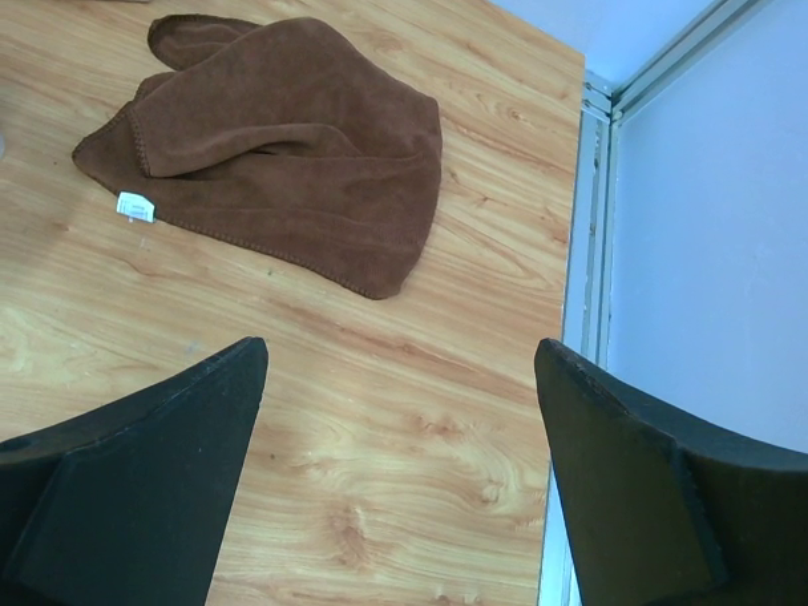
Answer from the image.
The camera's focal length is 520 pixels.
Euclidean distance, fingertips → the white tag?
30.6 cm

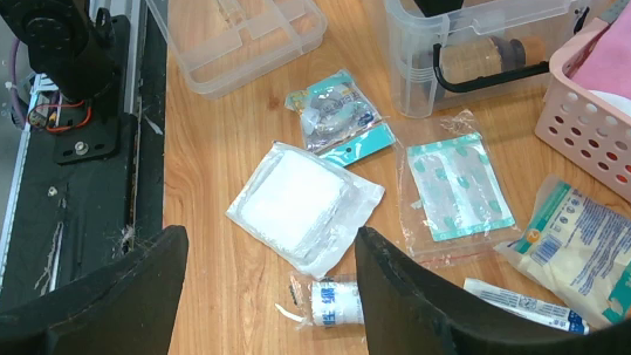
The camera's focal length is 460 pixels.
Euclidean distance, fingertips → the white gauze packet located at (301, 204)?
23.5 cm

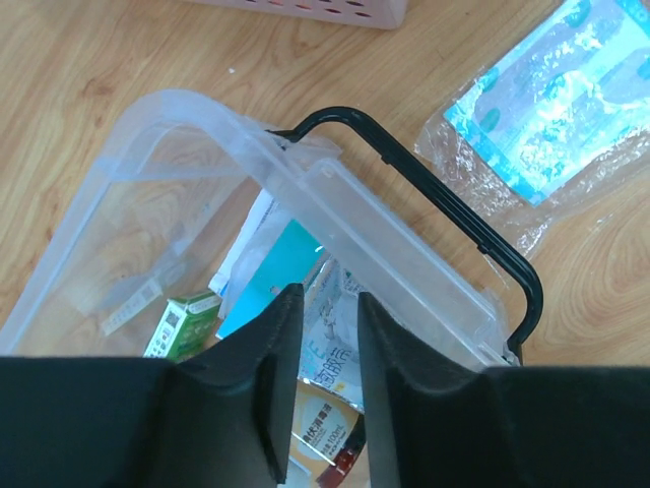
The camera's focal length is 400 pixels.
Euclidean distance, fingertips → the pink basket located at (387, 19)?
13.0 cm

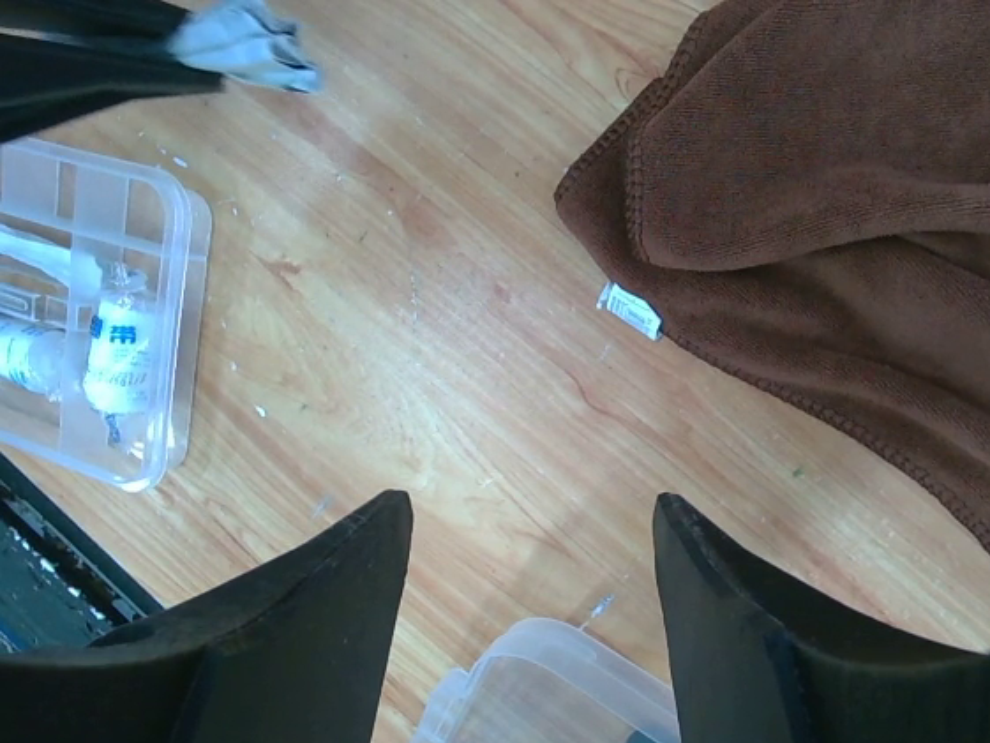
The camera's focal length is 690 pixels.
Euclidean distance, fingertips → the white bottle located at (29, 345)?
32.7 cm

